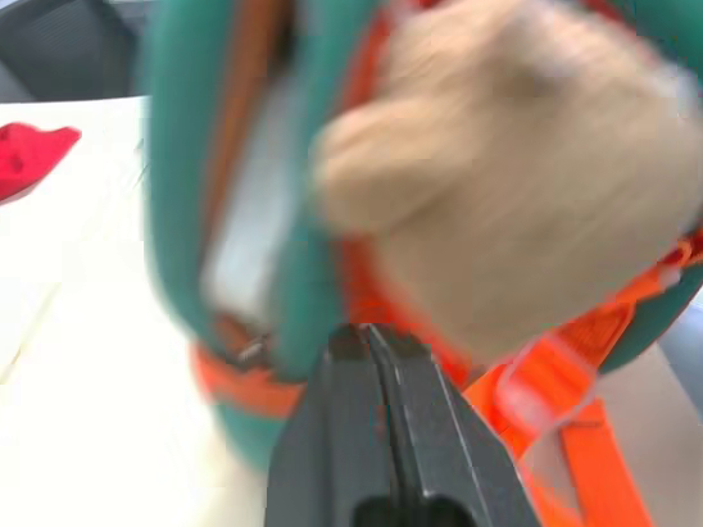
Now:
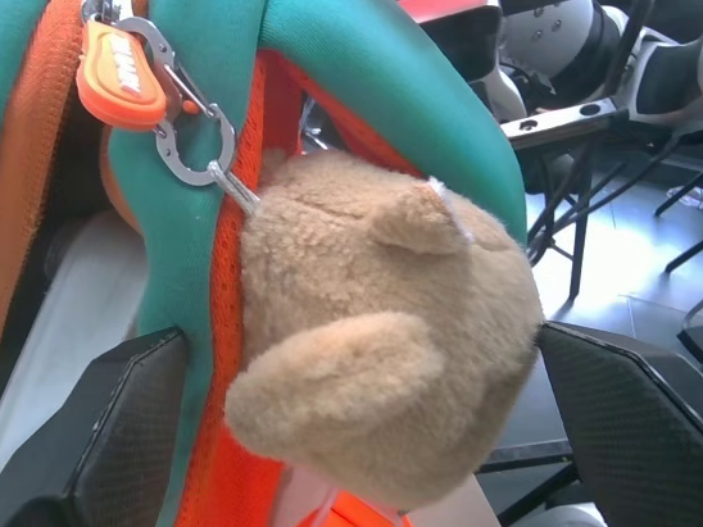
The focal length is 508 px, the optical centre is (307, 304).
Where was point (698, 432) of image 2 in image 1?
on the gripper
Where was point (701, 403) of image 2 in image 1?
on the gripper
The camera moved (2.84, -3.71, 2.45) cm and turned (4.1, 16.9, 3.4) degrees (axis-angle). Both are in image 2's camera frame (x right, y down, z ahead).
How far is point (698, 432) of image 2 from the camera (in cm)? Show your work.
In image 1: it moves with the camera, so can't triangulate
Depth by eye ≈ 6.2 cm
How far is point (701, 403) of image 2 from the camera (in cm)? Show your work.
In image 1: it moves with the camera, so can't triangulate
Depth by eye ≈ 6.5 cm
